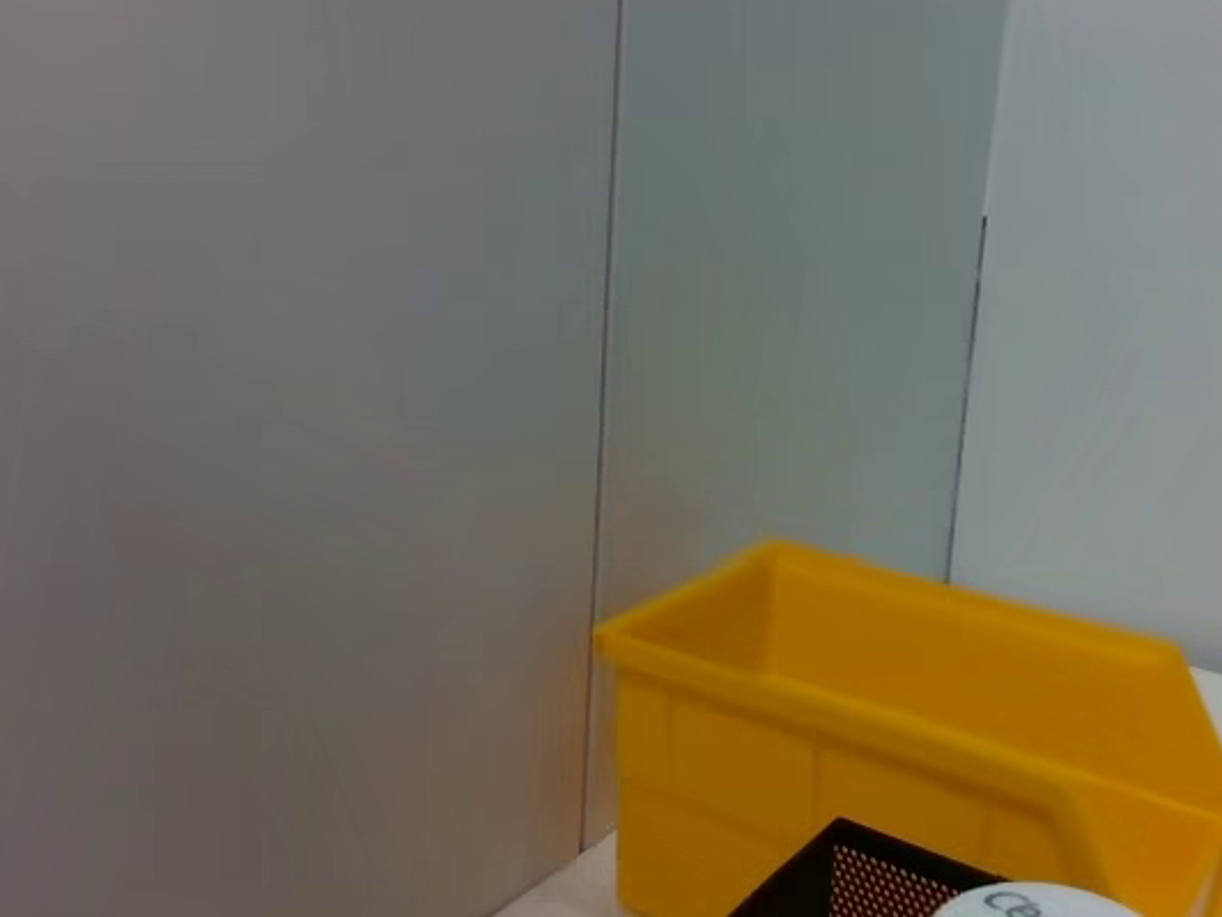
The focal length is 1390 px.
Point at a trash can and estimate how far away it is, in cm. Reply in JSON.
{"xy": [908, 748], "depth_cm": 46.1}
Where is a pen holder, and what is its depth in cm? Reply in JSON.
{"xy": [853, 890], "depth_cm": 42.2}
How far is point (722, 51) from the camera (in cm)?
59.3
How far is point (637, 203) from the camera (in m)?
0.557
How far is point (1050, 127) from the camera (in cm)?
85.3
